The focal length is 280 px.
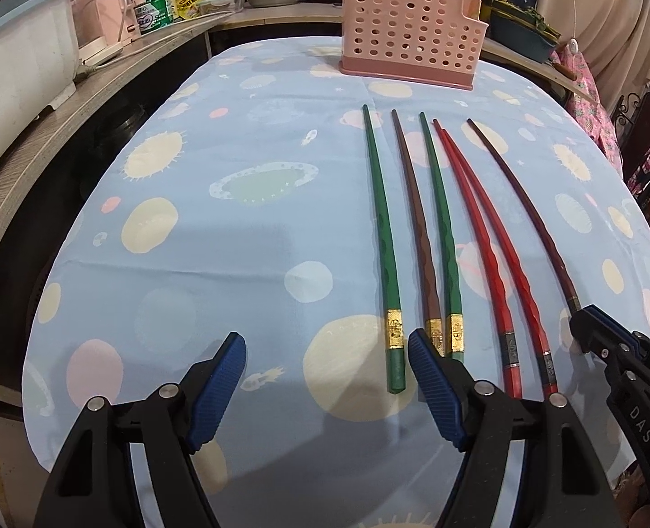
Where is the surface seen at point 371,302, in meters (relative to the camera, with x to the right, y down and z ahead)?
(0.023, 0.019, 0.137)

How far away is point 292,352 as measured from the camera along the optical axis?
124 mm

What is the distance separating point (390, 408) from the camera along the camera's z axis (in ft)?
0.360

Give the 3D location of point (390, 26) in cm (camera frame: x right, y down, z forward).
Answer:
(7.5, -27.2, 22.5)

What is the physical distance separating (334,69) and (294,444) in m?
0.380

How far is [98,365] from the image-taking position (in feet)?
0.367

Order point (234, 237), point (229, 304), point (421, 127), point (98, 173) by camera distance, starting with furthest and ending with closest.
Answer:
point (98, 173)
point (421, 127)
point (234, 237)
point (229, 304)

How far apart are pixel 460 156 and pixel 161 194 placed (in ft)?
0.771

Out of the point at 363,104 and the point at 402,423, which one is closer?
the point at 402,423

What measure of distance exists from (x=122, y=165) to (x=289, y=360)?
23.7 centimetres

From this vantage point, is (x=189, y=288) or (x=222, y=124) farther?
(x=222, y=124)

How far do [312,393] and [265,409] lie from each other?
0.022 metres

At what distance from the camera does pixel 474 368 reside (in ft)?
0.384

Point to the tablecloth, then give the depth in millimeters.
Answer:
(216, 255), 150 millimeters

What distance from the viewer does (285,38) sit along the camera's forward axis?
405mm

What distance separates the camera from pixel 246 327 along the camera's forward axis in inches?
5.09

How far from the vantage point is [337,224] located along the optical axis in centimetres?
16.1

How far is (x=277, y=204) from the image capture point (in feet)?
0.554
